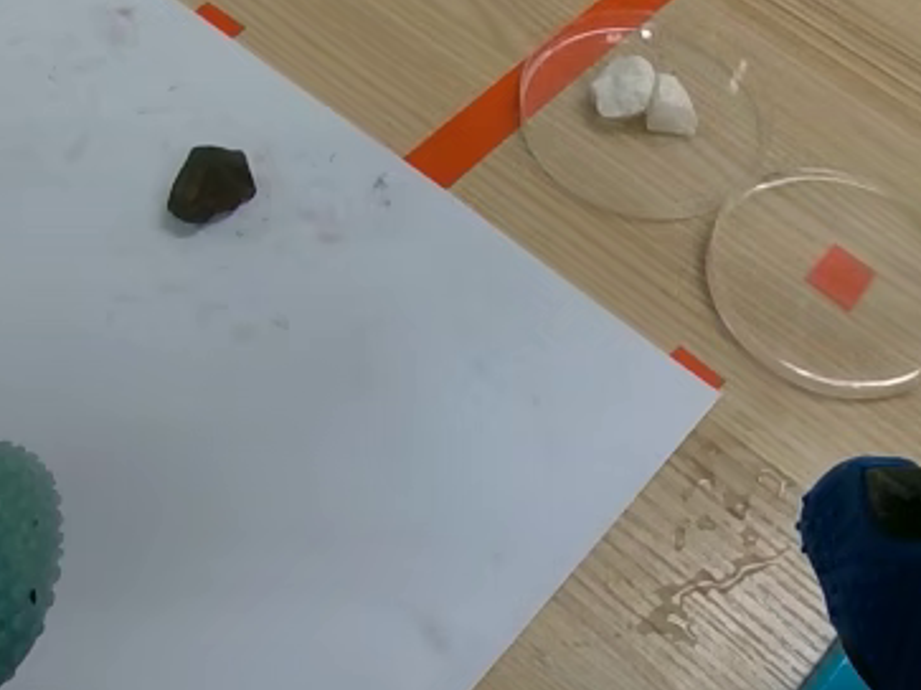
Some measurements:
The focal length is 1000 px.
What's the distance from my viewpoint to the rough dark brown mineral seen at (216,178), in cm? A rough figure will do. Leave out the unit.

32

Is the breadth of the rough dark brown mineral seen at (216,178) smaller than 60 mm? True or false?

True

